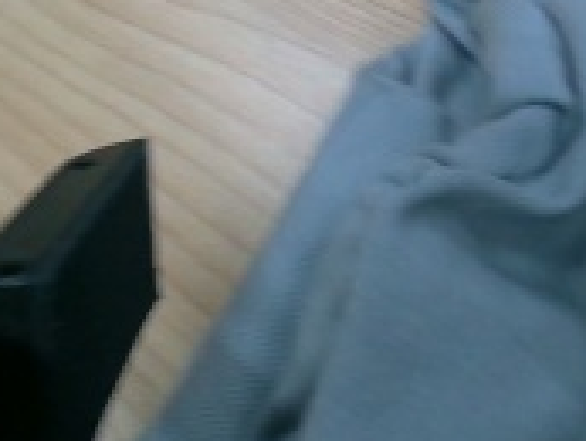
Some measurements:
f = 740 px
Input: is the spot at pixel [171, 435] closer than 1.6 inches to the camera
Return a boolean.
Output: false
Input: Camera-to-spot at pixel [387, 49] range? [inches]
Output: 5.8
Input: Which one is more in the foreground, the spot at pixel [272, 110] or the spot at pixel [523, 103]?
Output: spot at pixel [523, 103]
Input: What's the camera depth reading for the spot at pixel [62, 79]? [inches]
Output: 6.0
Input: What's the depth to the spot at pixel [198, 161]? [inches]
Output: 5.6
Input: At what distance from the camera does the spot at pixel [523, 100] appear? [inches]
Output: 3.8
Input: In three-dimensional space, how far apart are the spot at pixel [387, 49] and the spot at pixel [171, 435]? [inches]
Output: 3.5
